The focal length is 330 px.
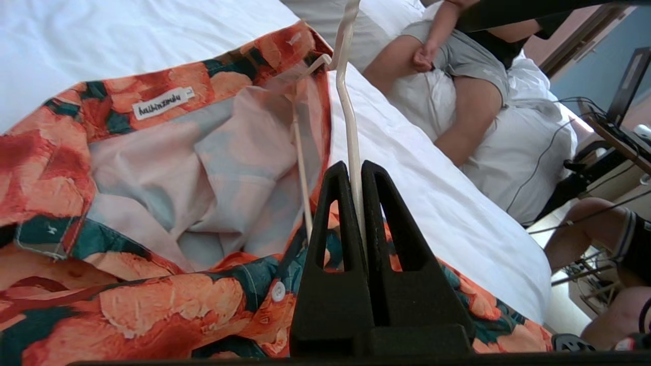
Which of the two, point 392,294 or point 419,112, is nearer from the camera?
point 392,294

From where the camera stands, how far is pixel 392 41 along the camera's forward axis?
3.905 feet

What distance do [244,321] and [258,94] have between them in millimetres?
217

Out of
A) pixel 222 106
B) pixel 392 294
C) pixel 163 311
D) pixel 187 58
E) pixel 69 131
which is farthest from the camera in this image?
pixel 187 58

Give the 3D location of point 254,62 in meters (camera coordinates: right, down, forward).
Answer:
(-0.072, -0.126, 0.329)

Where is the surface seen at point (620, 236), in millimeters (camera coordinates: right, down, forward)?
(1047, 175, 1149)

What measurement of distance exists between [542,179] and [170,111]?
1163 millimetres

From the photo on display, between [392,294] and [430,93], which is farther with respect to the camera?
[430,93]

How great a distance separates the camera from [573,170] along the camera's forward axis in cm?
111.0

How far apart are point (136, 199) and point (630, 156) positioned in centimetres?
109.1

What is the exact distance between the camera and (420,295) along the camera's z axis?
0.076 meters

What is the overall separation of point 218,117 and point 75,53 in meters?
0.187

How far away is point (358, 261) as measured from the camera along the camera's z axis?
0.086 meters

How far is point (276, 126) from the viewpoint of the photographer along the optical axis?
0.317m

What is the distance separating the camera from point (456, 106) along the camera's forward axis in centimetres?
116.3

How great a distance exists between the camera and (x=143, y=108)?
1.023 feet

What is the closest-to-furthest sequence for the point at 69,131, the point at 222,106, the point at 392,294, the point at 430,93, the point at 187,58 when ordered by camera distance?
the point at 392,294
the point at 69,131
the point at 222,106
the point at 187,58
the point at 430,93

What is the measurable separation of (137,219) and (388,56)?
111.4cm

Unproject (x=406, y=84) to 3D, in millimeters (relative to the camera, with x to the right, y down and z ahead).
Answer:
(292, -375, 1185)

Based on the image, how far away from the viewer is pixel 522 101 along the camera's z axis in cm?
121.7

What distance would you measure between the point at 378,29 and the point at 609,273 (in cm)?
149.7

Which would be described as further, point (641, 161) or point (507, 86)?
point (507, 86)

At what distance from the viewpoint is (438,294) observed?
0.076 metres
